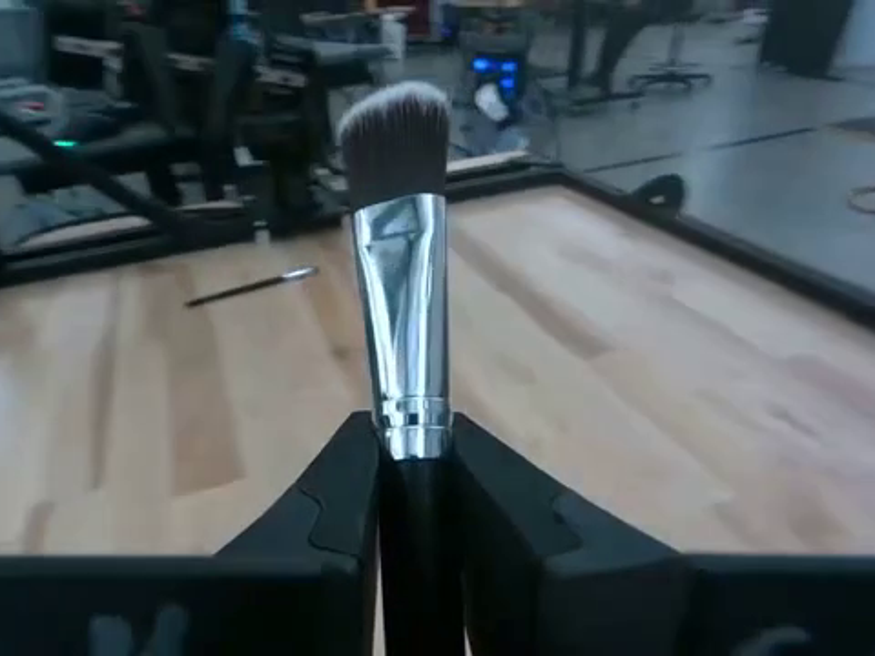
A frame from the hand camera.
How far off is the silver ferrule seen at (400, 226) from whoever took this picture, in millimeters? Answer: Maybe 93 mm.
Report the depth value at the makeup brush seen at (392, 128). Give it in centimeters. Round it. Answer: Depth: 9 cm.
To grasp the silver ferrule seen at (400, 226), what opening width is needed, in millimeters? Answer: That'd be about 13 mm.
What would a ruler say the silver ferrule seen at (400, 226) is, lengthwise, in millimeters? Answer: I'd put the silver ferrule seen at (400, 226) at 40 mm.
